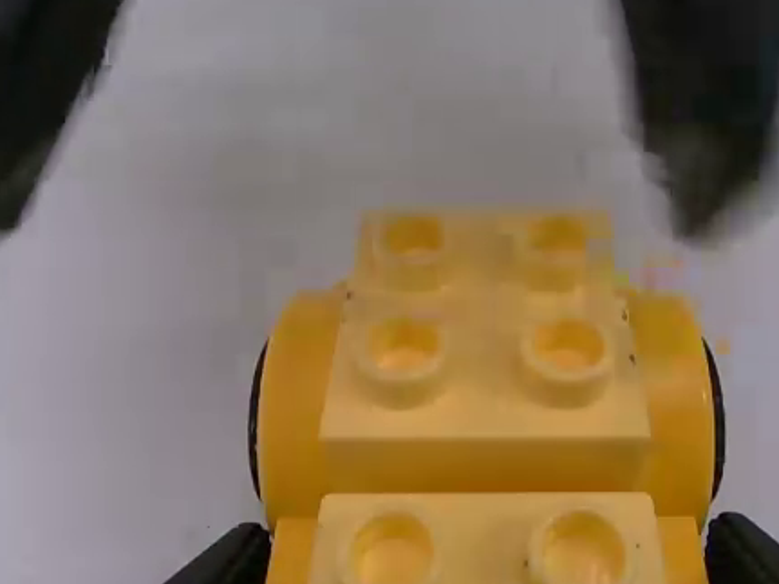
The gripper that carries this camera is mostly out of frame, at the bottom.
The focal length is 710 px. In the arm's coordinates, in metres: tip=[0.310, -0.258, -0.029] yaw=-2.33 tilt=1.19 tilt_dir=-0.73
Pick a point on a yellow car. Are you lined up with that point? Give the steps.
Yellow car: at (488, 433)
Going straight down, the gripper lands at: (489, 559)
Offset right in the picture ≈ 0.001 m
Offset up in the picture ≈ 0.000 m
Picture right, in the arm's axes = (cos(yaw), sin(yaw)) = (cos(-2.33), sin(-2.33)) = (-0.688, -0.725)
Picture up, in the arm's axes = (-sin(yaw), cos(yaw)) = (0.725, -0.688)
Move = offset right × picture right + offset up × picture up = 0.001 × (-0.688, -0.725) + 0.000 × (0.725, -0.688) = (-0.001, -0.001) m
Goal = tip + move = (0.310, -0.258) + (-0.001, -0.001) = (0.309, -0.259) m
Distance to move = √((-0.001)² + (-0.001)²) = 0.001 m
Lined up (within 0.02 m)? 0.001 < 0.02, so yes
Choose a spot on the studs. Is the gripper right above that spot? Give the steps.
Studs: at (570, 351)
Going straight down, the gripper lands at: (489, 559)
Offset right in the picture ≈ 0.011 m
Offset up in the picture ≈ 0.010 m
Picture right, in the arm's axes = (cos(yaw), sin(yaw)) = (cos(-2.33), sin(-2.33)) = (-0.688, -0.725)
Picture up, in the arm's axes = (-sin(yaw), cos(yaw)) = (0.725, -0.688)
Move = offset right × picture right + offset up × picture up = 0.011 × (-0.688, -0.725) + 0.010 × (0.725, -0.688) = (0.000, -0.015) m
Goal = tip + move = (0.310, -0.258) + (0.000, -0.015) = (0.310, -0.273) m
Distance to move = √(0.000² + (-0.015)²) = 0.015 m
Lined up (within 0.02 m)? 0.015 < 0.02, so yes
